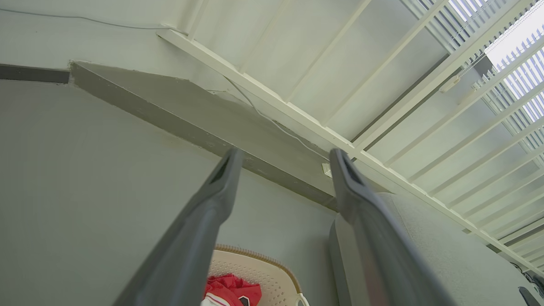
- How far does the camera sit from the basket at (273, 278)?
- approx. 0.520 m
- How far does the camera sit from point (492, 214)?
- approx. 1.238 m
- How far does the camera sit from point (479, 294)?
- approx. 0.478 m
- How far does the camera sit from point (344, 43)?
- approx. 0.901 m
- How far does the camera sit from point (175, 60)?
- approx. 0.792 m
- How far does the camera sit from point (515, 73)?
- approx. 0.771 m
